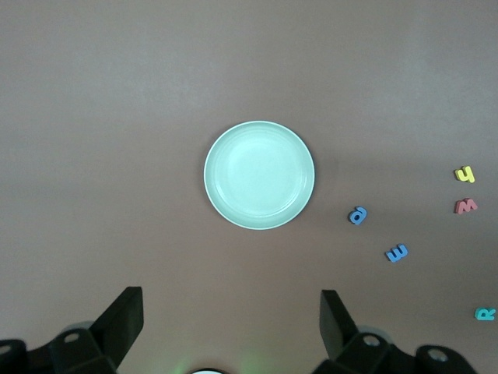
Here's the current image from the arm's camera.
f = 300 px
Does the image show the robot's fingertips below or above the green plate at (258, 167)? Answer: Below
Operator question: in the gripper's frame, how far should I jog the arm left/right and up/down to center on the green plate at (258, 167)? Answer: 0.9 inches to the right, 2.7 inches up
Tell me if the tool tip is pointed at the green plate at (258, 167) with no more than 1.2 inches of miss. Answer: No
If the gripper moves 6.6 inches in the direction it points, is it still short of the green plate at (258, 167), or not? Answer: Yes
